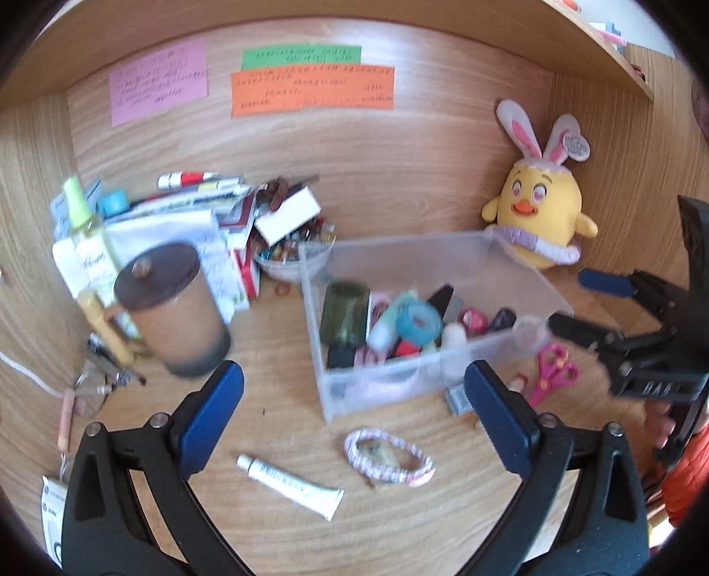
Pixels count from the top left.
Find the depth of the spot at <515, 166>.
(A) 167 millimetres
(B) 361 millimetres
B
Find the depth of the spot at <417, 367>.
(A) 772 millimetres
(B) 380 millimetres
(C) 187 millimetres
C
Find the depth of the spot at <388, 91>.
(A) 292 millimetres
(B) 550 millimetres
A
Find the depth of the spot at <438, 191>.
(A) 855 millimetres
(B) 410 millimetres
B
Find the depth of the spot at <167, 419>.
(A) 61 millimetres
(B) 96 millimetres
A
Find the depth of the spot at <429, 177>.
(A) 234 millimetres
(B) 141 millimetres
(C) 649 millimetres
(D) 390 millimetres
D
